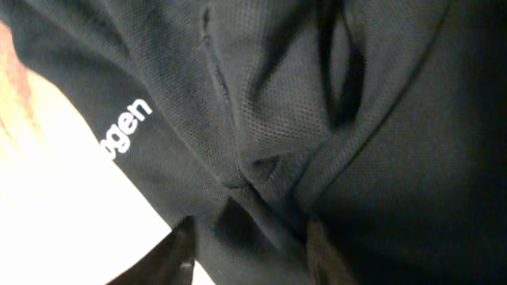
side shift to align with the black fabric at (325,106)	Right: 0.021 m.
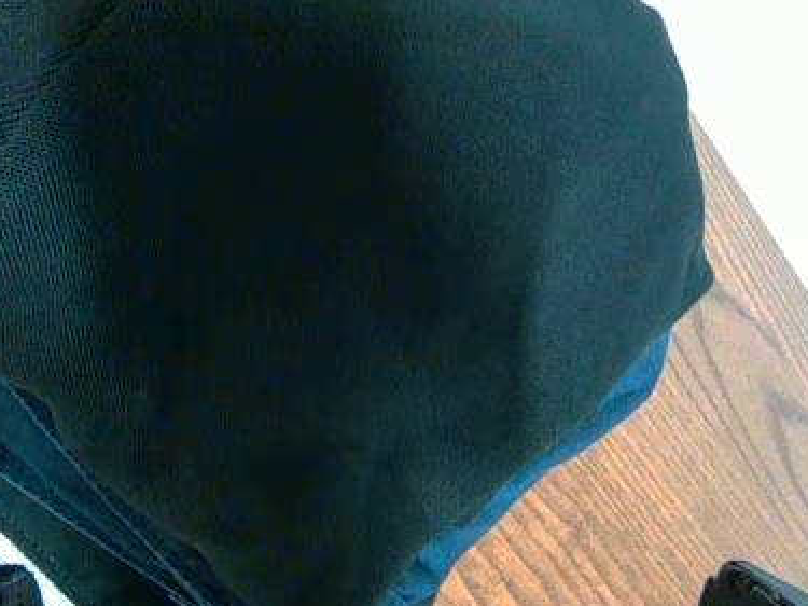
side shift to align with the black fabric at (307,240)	Left: 0.016 m.
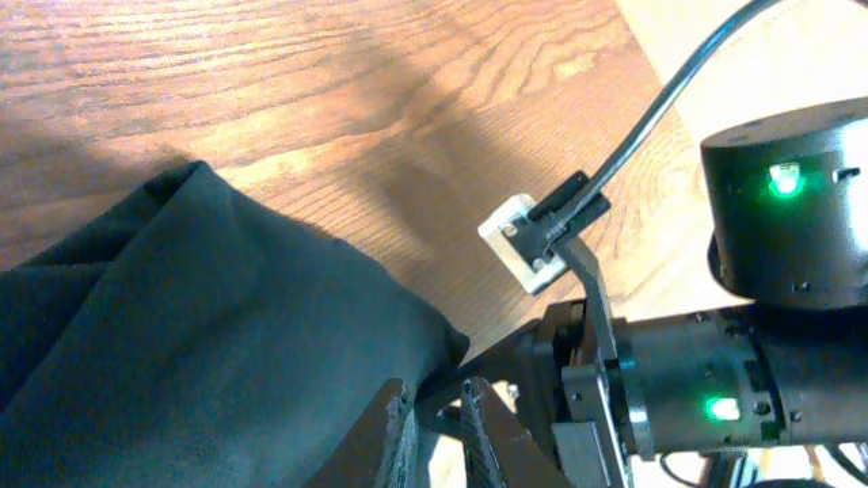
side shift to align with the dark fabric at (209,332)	Left: 0.092 m.
